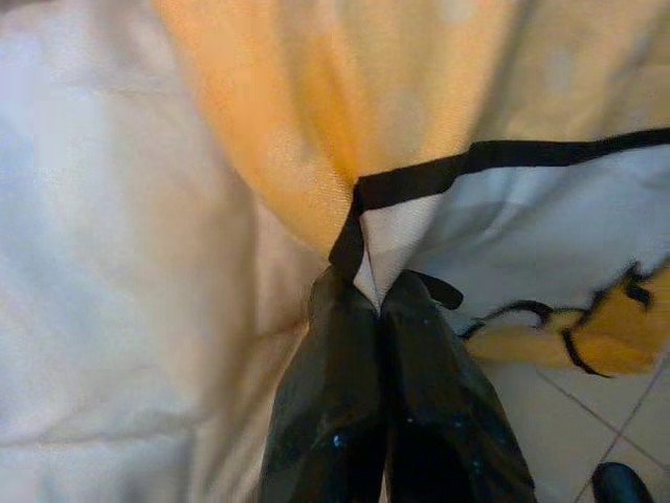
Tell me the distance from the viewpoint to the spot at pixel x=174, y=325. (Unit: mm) The distance between the lens and the spot at pixel x=174, y=325 is 116 millimetres.
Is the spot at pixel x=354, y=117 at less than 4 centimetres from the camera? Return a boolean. false
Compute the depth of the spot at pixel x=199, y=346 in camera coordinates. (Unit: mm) The spot at pixel x=199, y=346 sits 120 millimetres from the camera.
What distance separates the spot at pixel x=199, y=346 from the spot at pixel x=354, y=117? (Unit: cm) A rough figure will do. A straight line from the spot at pixel x=199, y=346 to the spot at pixel x=354, y=117 would be 8 centimetres long.
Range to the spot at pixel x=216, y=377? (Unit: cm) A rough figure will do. The spot at pixel x=216, y=377 has a depth from the camera of 12 centimetres.
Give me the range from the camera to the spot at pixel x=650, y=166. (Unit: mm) From the lens, the spot at pixel x=650, y=166 is about 127 millimetres away.
